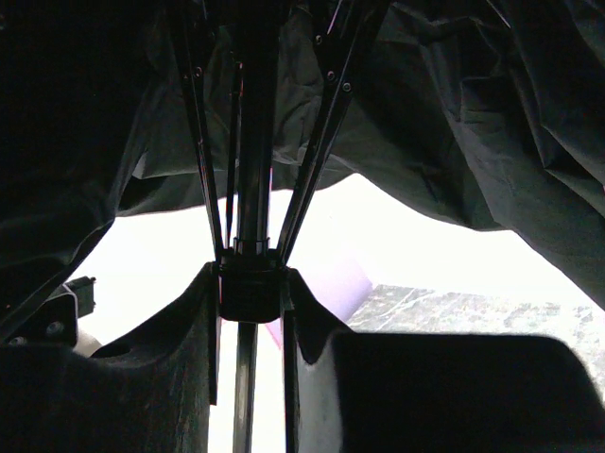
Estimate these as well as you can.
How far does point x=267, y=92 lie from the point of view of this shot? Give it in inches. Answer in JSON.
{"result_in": 4.5}
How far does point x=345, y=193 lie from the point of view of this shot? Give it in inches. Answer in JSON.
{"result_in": 33.3}
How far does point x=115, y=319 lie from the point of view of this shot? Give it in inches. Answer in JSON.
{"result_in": 28.2}
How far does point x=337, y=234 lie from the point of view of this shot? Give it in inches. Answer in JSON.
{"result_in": 38.3}
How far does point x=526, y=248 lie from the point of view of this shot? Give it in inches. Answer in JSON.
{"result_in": 24.2}
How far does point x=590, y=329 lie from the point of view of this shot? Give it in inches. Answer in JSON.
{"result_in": 22.4}
